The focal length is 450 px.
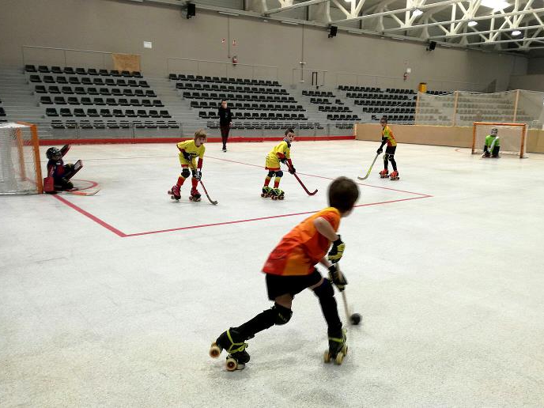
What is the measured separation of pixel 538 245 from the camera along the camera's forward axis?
535cm

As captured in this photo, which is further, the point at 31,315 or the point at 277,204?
the point at 277,204

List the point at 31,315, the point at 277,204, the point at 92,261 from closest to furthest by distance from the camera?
the point at 31,315
the point at 92,261
the point at 277,204

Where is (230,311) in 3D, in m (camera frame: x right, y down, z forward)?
(-0.32, 0.82, 3.45)

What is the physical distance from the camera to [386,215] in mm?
6849

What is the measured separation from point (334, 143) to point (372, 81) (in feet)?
42.2

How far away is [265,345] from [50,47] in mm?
23534

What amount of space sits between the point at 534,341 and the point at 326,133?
23871mm

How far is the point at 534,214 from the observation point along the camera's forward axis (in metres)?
7.05

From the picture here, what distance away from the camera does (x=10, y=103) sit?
19.5 meters

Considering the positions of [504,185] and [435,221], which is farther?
[504,185]

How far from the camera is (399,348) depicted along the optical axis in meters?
2.94

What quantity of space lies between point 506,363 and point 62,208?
6.40m

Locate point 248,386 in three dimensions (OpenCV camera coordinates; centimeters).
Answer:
(-13, 102, 253)

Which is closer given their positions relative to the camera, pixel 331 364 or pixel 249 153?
pixel 331 364

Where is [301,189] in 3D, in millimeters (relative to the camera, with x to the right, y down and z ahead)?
(603, -297, 9182)

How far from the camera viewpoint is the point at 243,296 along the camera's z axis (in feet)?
12.2

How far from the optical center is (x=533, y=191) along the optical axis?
9186 mm

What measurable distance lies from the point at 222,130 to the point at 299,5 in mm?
10693

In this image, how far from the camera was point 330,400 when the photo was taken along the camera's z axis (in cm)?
240

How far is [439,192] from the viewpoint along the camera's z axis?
29.2 feet

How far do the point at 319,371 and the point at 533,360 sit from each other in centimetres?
135

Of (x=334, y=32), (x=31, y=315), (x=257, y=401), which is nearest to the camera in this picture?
(x=257, y=401)
